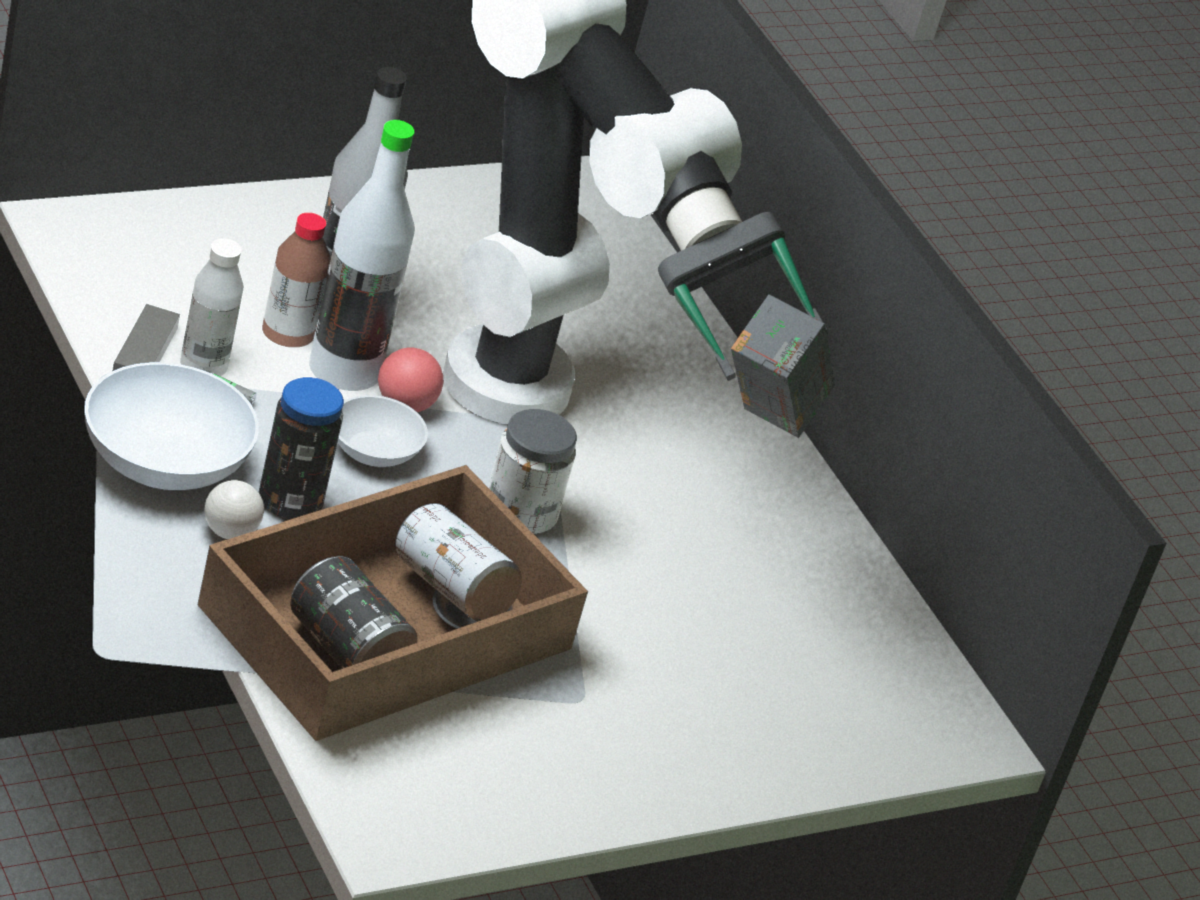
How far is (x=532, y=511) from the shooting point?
11.398 ft

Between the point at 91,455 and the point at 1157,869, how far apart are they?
150.0cm

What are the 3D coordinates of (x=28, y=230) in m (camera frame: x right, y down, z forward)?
(-0.600, -0.230, 3.706)

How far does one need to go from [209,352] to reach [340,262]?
0.163 meters

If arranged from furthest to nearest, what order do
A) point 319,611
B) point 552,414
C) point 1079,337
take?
1. point 1079,337
2. point 552,414
3. point 319,611

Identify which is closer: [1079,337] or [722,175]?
[722,175]

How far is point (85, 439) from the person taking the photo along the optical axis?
4.009m

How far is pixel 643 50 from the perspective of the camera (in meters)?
3.959

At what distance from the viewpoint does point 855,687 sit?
11.258 feet

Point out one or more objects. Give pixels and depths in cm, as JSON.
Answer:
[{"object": "bowl", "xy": [381, 431], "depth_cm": 356.7}, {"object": "bottle", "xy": [298, 284], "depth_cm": 360.0}]

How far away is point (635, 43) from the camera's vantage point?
156.26 inches

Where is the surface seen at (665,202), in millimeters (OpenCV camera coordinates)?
(64, -241, 3433)

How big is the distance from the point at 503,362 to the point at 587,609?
1.039 feet

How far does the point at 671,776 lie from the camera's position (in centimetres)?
327.5

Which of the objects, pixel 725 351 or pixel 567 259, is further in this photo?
pixel 725 351

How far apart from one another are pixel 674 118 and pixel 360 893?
85.0 cm

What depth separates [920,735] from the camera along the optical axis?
11.147 feet

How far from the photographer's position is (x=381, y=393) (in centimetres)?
359.1
